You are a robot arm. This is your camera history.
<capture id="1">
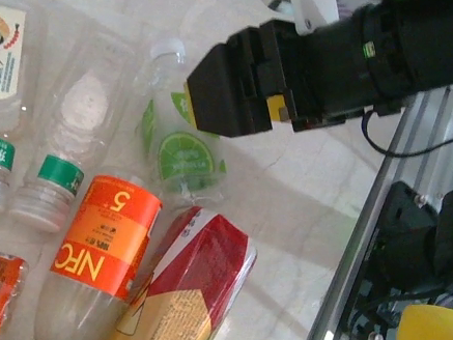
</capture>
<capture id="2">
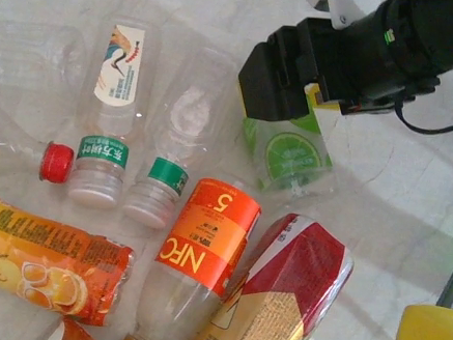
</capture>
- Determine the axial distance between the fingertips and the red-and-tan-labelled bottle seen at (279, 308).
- Something like 14.6 cm.
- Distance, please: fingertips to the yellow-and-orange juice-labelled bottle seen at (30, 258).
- Distance is 20.4 cm.
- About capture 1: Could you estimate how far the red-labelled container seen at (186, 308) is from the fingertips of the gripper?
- My estimate: 19.2 cm.
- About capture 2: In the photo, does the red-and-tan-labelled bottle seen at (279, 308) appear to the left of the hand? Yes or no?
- No.
